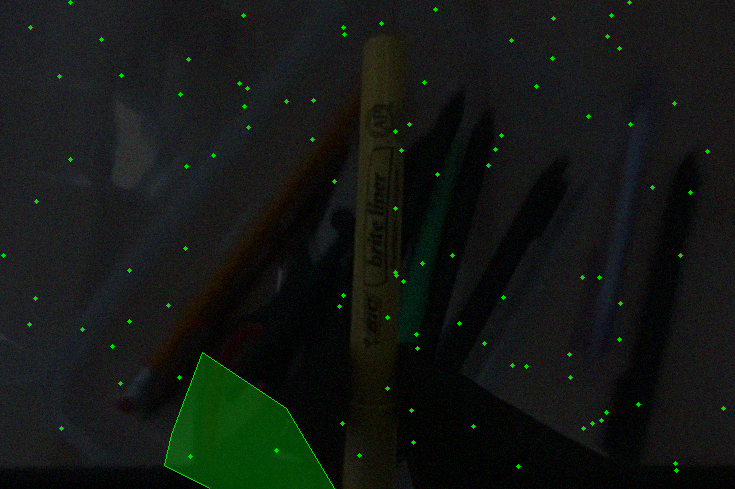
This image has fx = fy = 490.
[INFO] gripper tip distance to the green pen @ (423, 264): 108 mm
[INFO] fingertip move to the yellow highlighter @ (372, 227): 1 mm left, 31 mm up and 2 mm forward
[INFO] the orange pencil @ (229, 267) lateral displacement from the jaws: 55 mm left
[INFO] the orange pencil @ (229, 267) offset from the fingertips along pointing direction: 115 mm
